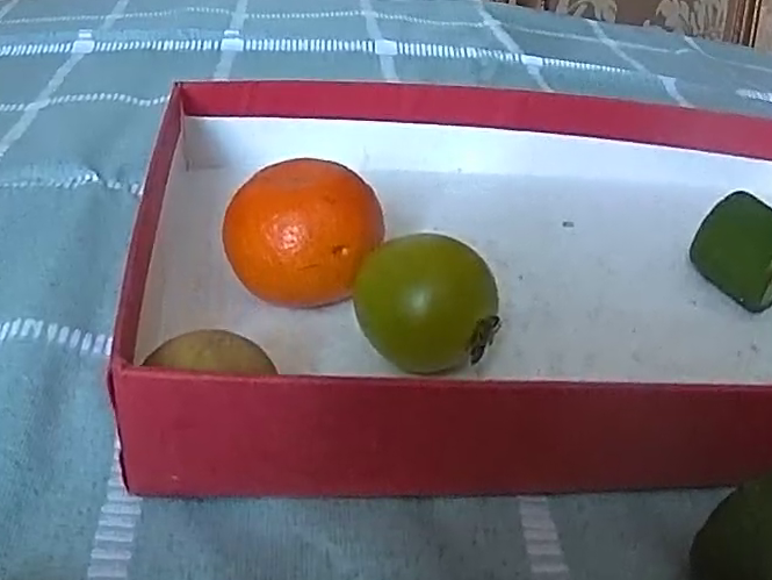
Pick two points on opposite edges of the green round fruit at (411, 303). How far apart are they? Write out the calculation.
Real size ≈ 3.5 cm
Endpoints: (353, 303), (498, 303)
Apparent size = 498 - 353 = 145 px
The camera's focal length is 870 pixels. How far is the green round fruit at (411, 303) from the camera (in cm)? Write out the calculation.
Depth = focal length · real size / apparent size = 870 · 3.5 / 145 = 21.0 cm
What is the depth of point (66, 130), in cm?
36.1
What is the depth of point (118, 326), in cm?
17.4
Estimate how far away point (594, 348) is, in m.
0.23
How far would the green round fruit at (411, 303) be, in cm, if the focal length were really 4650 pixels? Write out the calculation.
Depth = focal length · real size / apparent size = 4650 · 3.5 / 145 = 112.2 cm
